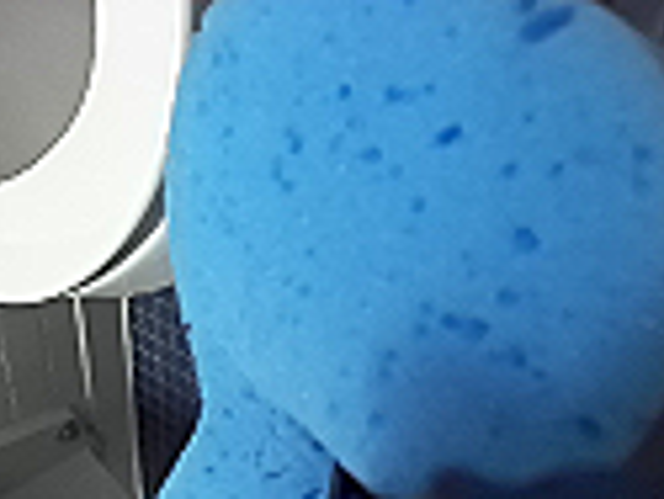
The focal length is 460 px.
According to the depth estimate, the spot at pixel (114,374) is 1068 mm from the camera.
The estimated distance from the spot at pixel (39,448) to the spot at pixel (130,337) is 283 mm.
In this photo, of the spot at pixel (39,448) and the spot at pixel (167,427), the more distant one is the spot at pixel (167,427).
